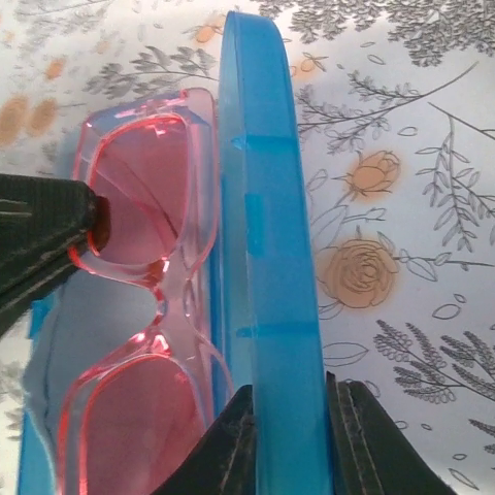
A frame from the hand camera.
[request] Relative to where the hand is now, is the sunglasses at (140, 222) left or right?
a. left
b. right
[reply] a
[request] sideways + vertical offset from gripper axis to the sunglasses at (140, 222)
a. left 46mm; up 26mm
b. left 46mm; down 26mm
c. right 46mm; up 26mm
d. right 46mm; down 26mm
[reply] a
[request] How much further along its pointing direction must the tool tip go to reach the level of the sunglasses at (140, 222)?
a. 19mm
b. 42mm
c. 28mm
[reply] b
